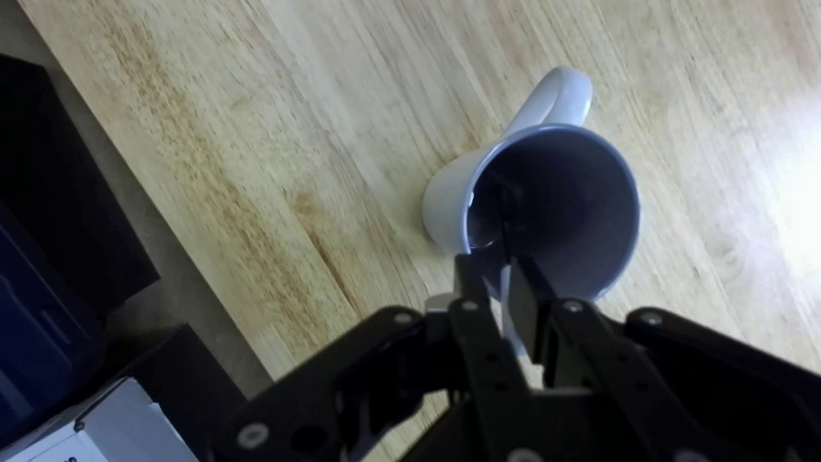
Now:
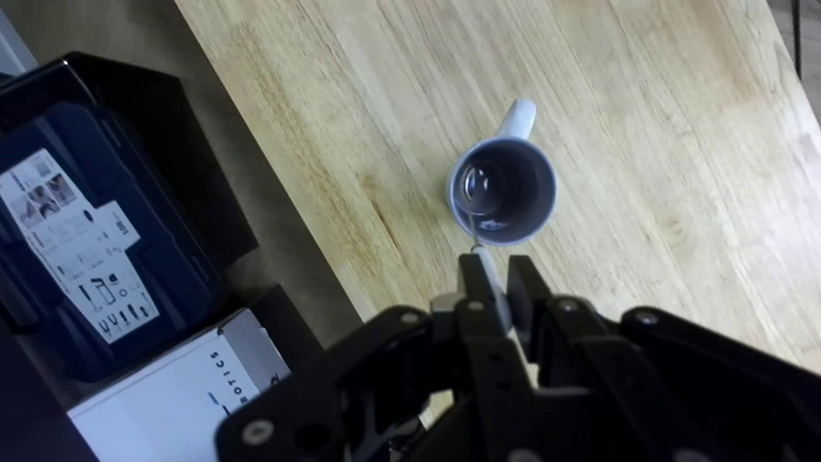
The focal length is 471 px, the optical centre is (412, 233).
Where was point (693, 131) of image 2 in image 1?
[749, 127]
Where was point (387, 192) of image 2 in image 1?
[334, 218]
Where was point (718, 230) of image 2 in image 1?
[779, 259]
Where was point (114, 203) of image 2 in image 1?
out of view
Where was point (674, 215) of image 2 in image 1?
[727, 240]
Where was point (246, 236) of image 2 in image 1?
[141, 267]
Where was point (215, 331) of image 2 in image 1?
[71, 426]
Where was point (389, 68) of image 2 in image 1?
[331, 26]
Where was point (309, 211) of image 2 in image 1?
[207, 252]
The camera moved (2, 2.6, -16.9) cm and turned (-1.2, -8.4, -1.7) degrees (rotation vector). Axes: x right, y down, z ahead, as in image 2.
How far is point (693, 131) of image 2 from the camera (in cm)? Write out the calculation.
Same point in image 1: (749, 127)
Lens distortion: small
With the camera's turn undone = (749, 127) rotated by (1.2, 8.4, 1.7) degrees = (873, 114)
Disparity in x = 873 − 693 = 180 px
Pixels from centre = 873 − 412 = 461 px
Depth = (focal length × move right − pixels from centre × move ahead) ÷ disparity = (471 × 2 − 461 × (-16.9)) ÷ 180 = (942 − (-7790.9)) ÷ 180 = 8732.9 ÷ 180 = 48.5 cm
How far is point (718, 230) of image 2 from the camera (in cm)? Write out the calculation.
Same point in image 1: (779, 259)
Lens distortion: small
With the camera's turn undone = (779, 259) rotated by (1.2, 8.4, 1.7) degrees = (904, 266)
Disparity in x = 904 − 718 = 186 px
Pixels from centre = 904 − 412 = 492 px
Depth = (focal length × move right − pixels from centre × move ahead) ÷ disparity = (471 × 2 − 492 × (-16.9)) ÷ 186 = (942 − (-8314.8)) ÷ 186 = 9256.8 ÷ 186 = 49.8 cm
